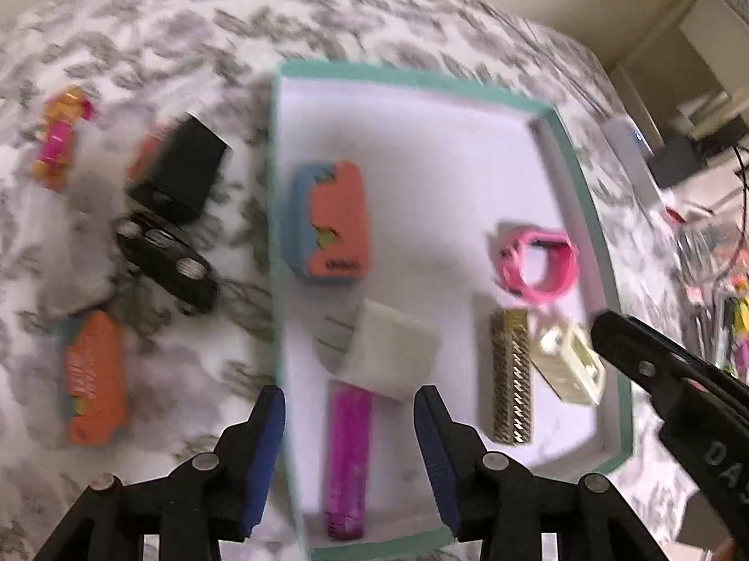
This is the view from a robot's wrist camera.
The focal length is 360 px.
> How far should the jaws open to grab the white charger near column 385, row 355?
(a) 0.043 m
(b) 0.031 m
a
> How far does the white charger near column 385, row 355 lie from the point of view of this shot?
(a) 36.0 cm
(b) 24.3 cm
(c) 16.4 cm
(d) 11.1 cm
c
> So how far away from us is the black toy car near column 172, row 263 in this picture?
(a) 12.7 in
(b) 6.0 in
b
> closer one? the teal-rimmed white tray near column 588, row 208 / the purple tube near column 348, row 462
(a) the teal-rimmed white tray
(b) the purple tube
b
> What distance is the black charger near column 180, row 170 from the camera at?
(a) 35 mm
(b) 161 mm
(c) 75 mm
b
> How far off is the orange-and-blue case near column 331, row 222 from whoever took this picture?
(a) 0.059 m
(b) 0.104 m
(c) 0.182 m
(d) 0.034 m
c
